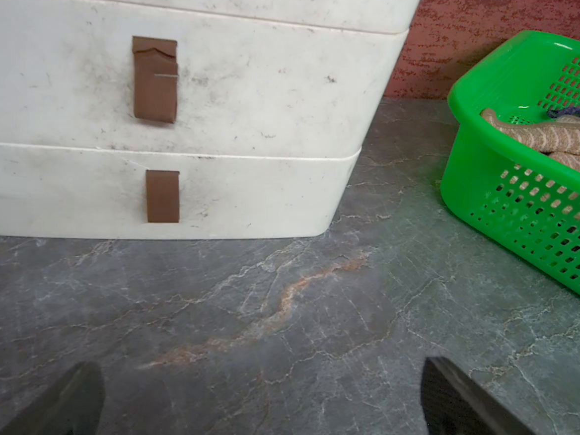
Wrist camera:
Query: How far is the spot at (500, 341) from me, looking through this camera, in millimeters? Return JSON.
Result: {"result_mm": 256}
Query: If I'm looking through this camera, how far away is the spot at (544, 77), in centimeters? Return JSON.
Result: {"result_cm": 48.8}
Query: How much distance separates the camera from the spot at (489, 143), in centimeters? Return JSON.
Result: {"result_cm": 25.0}
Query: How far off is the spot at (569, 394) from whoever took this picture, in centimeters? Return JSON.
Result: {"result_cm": 24.3}
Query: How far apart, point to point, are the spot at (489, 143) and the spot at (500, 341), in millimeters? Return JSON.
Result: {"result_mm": 131}
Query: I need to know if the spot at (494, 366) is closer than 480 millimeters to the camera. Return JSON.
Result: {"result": true}
